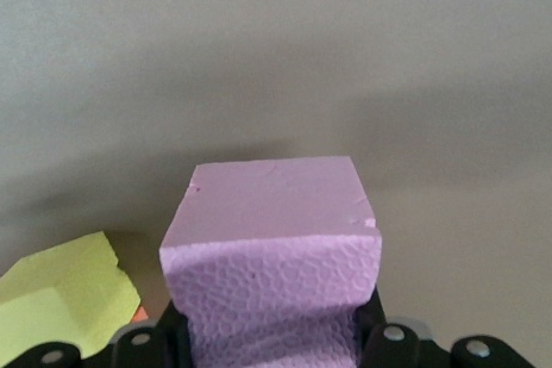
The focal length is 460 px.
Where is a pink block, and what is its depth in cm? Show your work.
Position in the image: (271, 250)
Opposite edges: (168, 285), (376, 279)
Size in the image = √((376 − 168)² + (285 − 279)²) = 208 px
Actual size ≈ 5.7 cm
Depth = focal length × actual size / size in the image = 460 × 5.7 / 208 = 12.6 cm
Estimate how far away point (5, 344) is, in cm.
25.4
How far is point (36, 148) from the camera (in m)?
0.285
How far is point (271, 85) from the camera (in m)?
0.268
